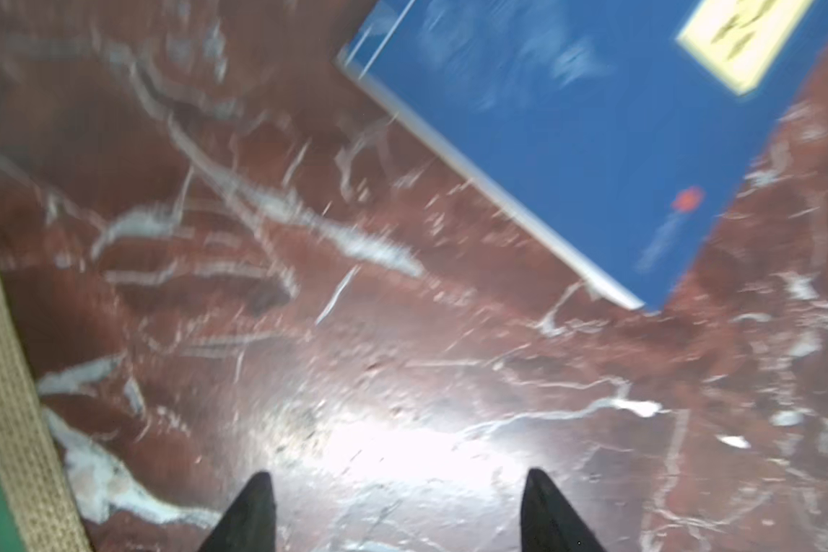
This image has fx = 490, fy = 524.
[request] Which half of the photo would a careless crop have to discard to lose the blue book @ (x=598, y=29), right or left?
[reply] right
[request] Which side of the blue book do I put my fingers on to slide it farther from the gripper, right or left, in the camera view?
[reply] left
